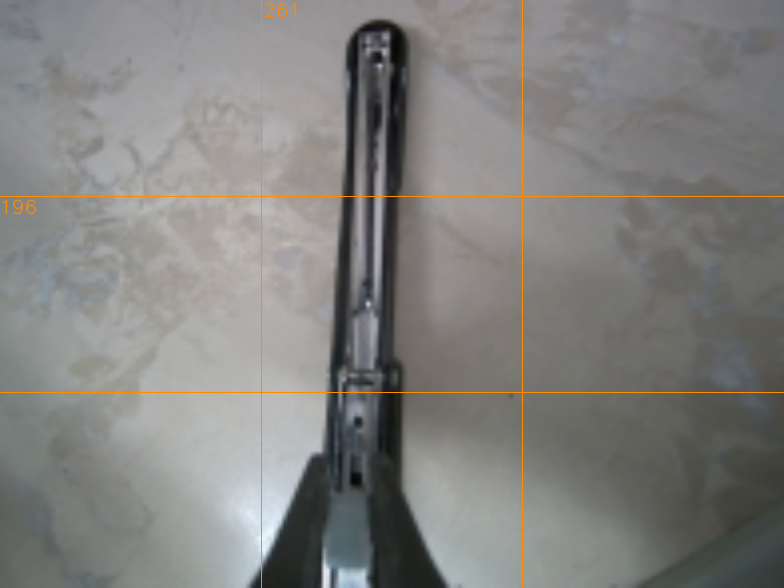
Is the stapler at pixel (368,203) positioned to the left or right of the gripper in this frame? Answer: right
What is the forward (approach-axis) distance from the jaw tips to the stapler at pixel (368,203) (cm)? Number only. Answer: 8.3
